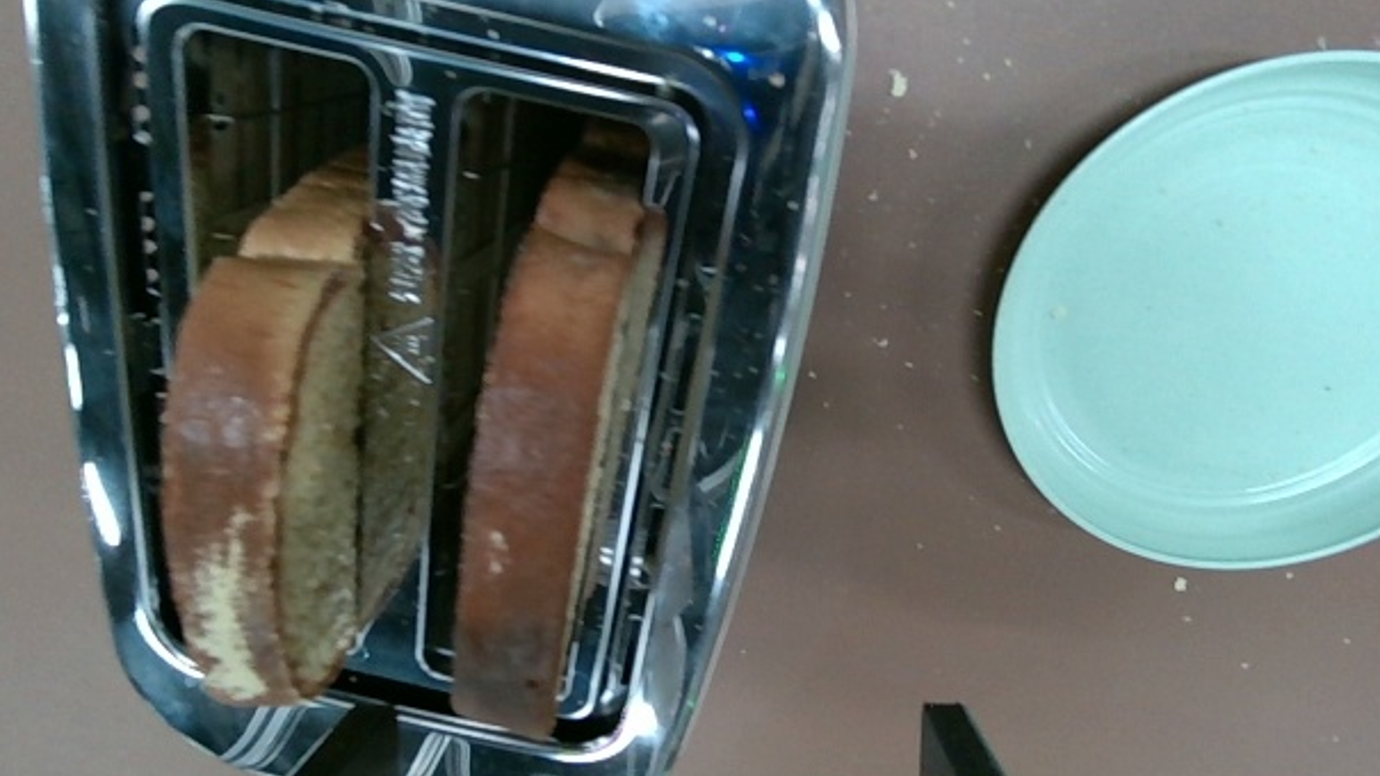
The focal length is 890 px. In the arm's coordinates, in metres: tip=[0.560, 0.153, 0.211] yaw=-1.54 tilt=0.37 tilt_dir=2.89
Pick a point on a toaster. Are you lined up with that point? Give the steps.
Toaster: pixel (258, 3)
Spot straight below the gripper: (691, 591)
Error right in the image ≈ -0.072 m
Error up in the image ≈ 0.122 m
Image right, in the arm's axes = (cos(yaw), sin(yaw)) = (cos(-1.54), sin(-1.54)) = (0.031, -1.000)
Image up, in the arm's axes = (-sin(yaw), cos(yaw)) = (1.000, 0.031)
Move = error right × image right + error up × image up = -0.072 × (0.031, -1.000) + 0.122 × (1.000, 0.031) = (0.120, 0.076) m
Target = tip + move = (0.560, 0.153) + (0.120, 0.076) = (0.680, 0.229) m
Distance to move = √(0.120² + 0.076²) = 0.142 m
Lined up (within 0.02 m)? 0.142 ≥ 0.02, so no
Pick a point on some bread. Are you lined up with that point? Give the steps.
Bread: pixel (562, 377)
Spot straight below the gripper: (691, 591)
Error right in the image ≈ -0.014 m
Error up in the image ≈ 0.068 m
Image right, in the arm's axes = (cos(yaw), sin(yaw)) = (cos(-1.54), sin(-1.54)) = (0.031, -1.000)
Image up, in the arm's axes = (-sin(yaw), cos(yaw)) = (1.000, 0.031)
Move = error right × image right + error up × image up = -0.014 × (0.031, -1.000) + 0.068 × (1.000, 0.031) = (0.068, 0.016) m
Target = tip + move = (0.560, 0.153) + (0.068, 0.016) = (0.628, 0.169) m
Distance to move = √(0.068² + 0.016²) = 0.070 m
Lined up (within 0.02 m)? 0.070 ≥ 0.02, so no
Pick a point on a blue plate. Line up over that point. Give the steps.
Blue plate: pixel (1221, 316)
Spot straight below the gripper: (691, 591)
Error right in the image ≈ 0.182 m
Error up in the image ≈ 0.003 m
Image right, in the arm's axes = (cos(yaw), sin(yaw)) = (cos(-1.54), sin(-1.54)) = (0.031, -1.000)
Image up, in the arm's axes = (-sin(yaw), cos(yaw)) = (1.000, 0.031)
Move = error right × image right + error up × image up = 0.182 × (0.031, -1.000) + 0.003 × (1.000, 0.031) = (0.009, -0.182) m
Target = tip + move = (0.560, 0.153) + (0.009, -0.182) = (0.569, -0.029) m
Distance to move = √(0.009² + (-0.182)²) = 0.182 m
Already lined up (within 0.02 m)? 0.182 ≥ 0.02, so no
